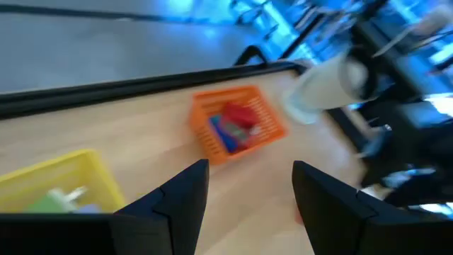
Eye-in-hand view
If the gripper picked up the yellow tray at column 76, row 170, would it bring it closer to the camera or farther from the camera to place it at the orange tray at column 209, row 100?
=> Farther
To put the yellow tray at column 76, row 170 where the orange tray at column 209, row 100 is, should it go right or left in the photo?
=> Right
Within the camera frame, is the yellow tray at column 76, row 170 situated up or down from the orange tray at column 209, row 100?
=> Down
